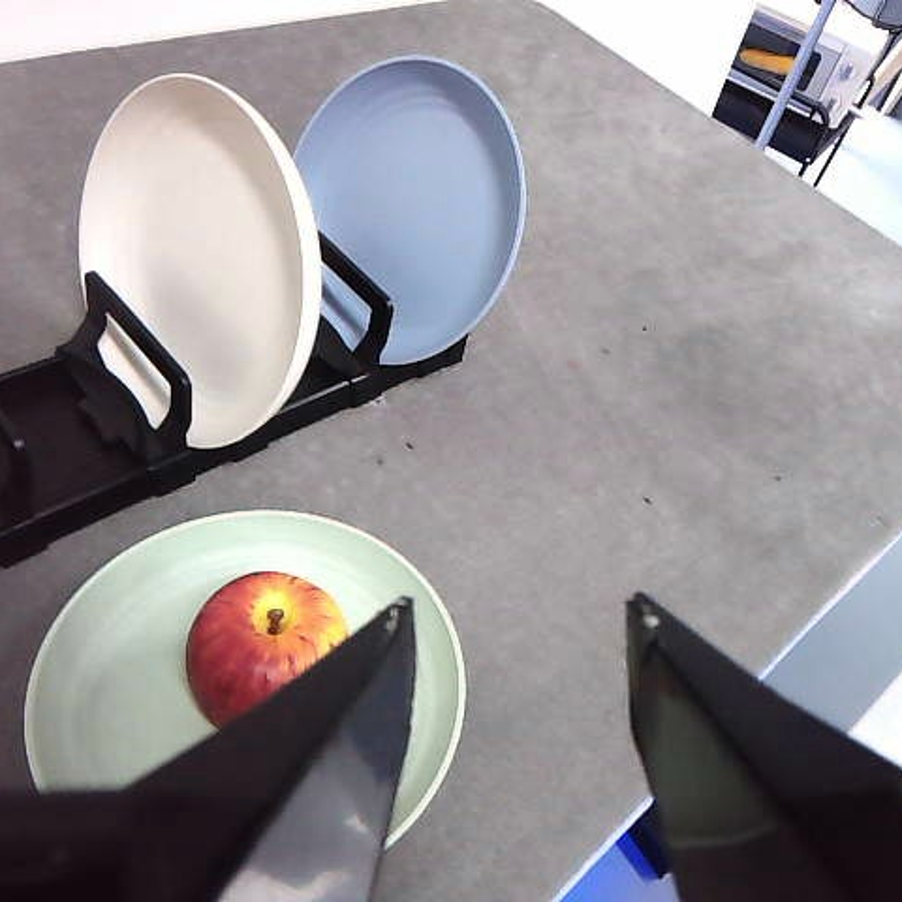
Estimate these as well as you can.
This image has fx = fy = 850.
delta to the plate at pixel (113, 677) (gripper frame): left: 197 mm / down: 176 mm / forward: 235 mm
